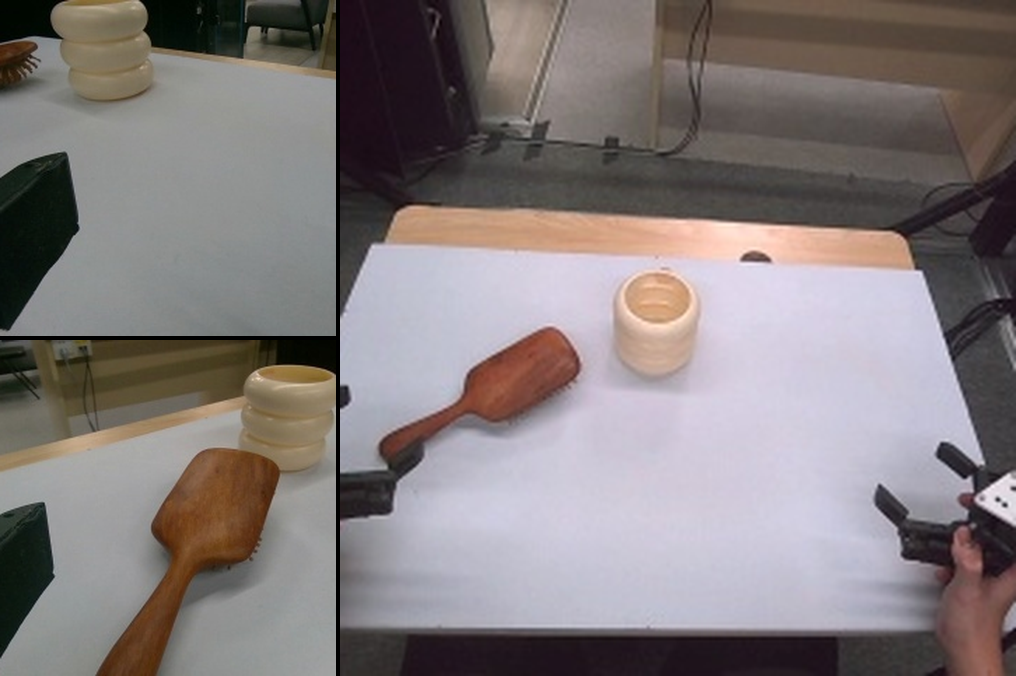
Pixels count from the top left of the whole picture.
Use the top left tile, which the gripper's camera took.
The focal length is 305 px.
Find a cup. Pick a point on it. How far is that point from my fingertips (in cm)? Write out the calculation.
Where the fingertips would meet: at (227, 185), depth ~ 11.2 cm
Cup: at (103, 48), depth ~ 32.0 cm
Ahead = object depth - fingertip depth = 32.0 - 11.2 = 20.8 cm
Right of the fingertips ~ -11.6 cm
Down from the fingertips ~ -13.2 cm
Distance = sqrt(ahead**2 + right**2 + down**2) = sqrt(20.8**2 + (-11.6)**2 + (-13.2)**2) = 27.2 cm
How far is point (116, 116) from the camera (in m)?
0.32
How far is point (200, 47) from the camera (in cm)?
169.6
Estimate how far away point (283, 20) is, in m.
3.23
